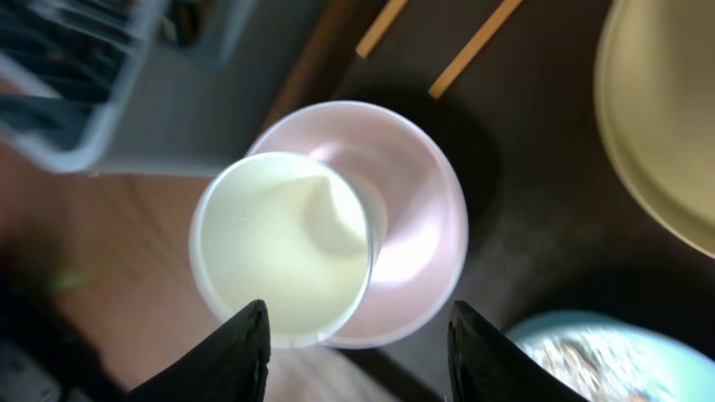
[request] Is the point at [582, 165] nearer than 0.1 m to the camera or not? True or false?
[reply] false
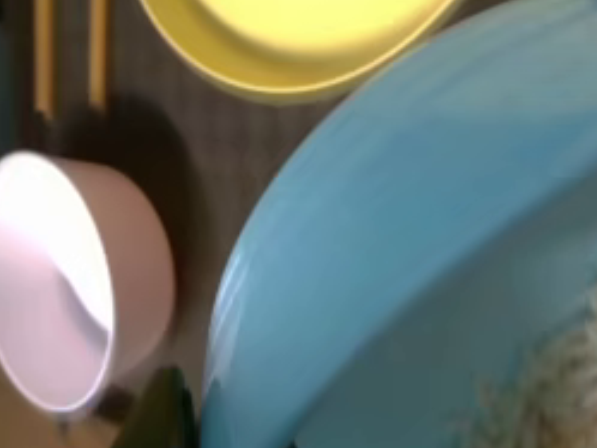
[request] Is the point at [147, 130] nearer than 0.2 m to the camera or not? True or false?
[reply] false
